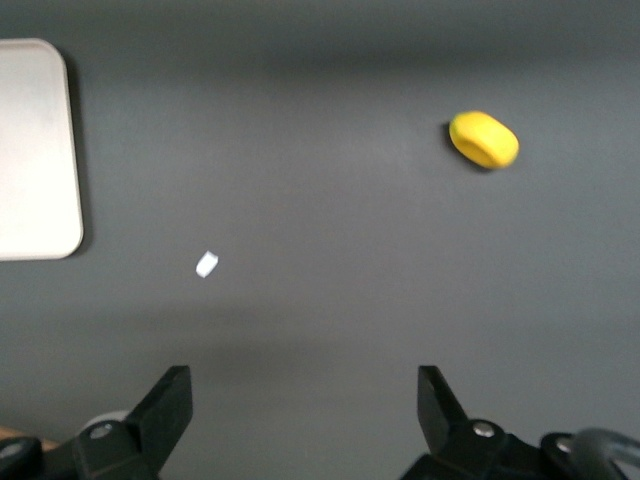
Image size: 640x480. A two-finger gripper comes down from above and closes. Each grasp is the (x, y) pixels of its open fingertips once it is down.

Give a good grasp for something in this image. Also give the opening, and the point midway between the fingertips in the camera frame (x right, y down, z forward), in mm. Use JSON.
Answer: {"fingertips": [[457, 163], [504, 119]], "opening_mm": 76, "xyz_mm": [189, -120, 463]}

